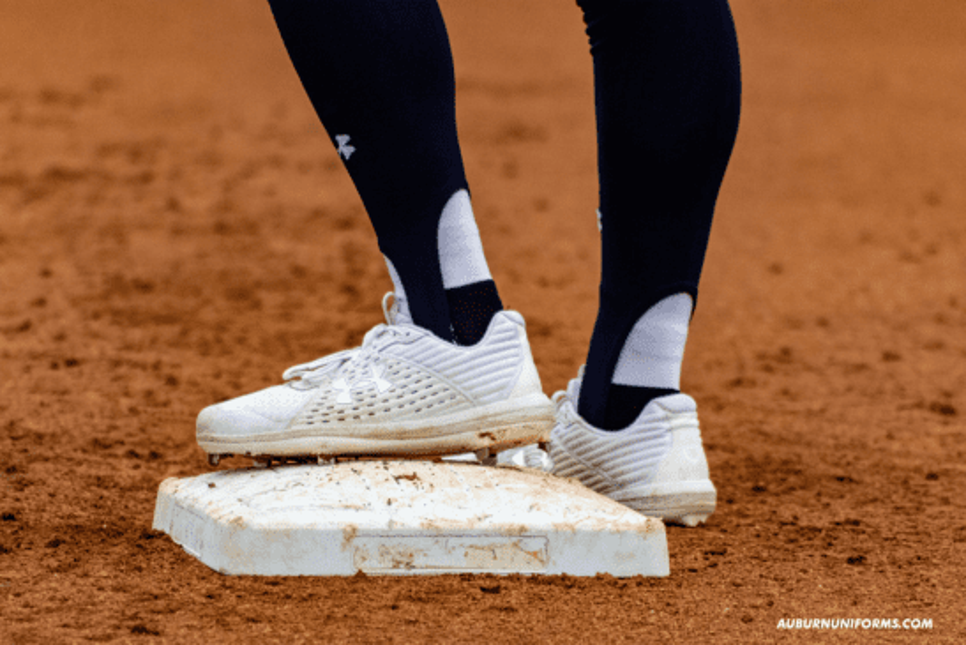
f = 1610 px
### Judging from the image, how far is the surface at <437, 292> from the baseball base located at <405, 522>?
0.22 m

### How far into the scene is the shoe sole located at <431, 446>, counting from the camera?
1.35 m

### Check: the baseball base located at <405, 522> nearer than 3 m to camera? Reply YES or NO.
YES

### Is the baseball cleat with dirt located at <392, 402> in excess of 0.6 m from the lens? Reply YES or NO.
YES

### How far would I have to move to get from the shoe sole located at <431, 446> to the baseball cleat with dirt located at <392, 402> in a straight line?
0.05 m

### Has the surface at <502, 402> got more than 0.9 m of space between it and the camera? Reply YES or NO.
YES

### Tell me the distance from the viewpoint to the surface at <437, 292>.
1.36 m

